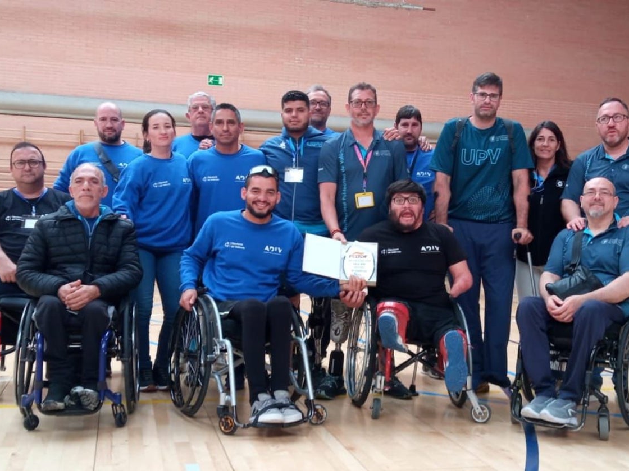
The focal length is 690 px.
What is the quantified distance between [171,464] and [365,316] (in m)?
1.14

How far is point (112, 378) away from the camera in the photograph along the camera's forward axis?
3923mm

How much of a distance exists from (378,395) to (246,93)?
713 centimetres

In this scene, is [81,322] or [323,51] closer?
[81,322]

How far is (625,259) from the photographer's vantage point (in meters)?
3.07

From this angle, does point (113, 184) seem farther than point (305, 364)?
Yes

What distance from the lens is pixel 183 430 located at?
291 cm

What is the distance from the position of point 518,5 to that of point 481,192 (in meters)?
8.31

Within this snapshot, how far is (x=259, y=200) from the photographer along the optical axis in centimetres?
315

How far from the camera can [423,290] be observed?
10.7 feet

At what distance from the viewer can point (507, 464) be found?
2.54 metres

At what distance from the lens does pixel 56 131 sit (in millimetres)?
9423

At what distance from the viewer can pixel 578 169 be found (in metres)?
3.54

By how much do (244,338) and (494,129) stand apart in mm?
1708

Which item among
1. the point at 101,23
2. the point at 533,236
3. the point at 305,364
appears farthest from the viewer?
the point at 101,23

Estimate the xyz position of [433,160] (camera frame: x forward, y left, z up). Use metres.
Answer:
(3.62, -0.63, 0.40)

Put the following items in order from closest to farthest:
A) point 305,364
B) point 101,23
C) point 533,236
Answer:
point 305,364 < point 533,236 < point 101,23

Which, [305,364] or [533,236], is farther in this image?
[533,236]

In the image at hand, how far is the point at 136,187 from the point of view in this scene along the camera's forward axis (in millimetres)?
3518

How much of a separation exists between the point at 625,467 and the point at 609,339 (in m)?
0.61

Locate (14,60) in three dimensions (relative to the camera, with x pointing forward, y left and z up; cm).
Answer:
(914, 397, 231)

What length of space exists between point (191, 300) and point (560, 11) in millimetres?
9796

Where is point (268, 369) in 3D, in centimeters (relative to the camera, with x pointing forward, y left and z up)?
(340, 23, -66)
